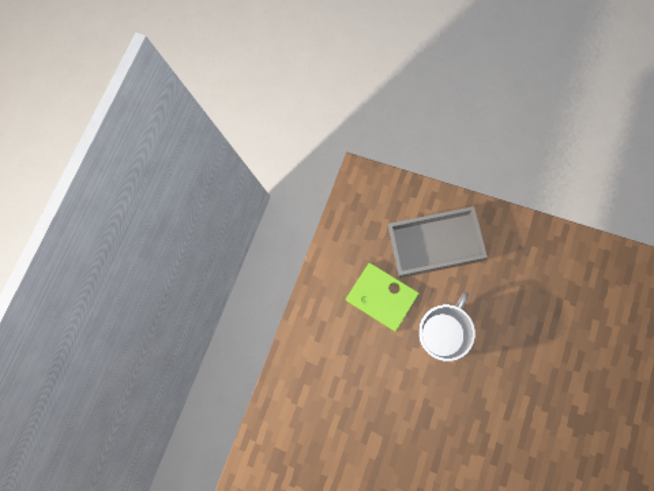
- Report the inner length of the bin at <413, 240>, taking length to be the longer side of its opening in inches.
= 6.0
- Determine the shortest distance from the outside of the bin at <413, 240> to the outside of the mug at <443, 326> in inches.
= 2.2
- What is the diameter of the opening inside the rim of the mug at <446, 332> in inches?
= 3.4
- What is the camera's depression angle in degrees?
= 74
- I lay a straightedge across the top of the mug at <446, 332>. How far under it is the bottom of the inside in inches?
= 3.0
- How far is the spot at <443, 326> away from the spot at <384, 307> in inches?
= 4.5
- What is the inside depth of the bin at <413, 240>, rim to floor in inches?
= 1.1
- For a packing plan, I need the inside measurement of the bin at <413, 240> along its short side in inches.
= 3.4
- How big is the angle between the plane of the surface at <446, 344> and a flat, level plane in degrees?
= 0
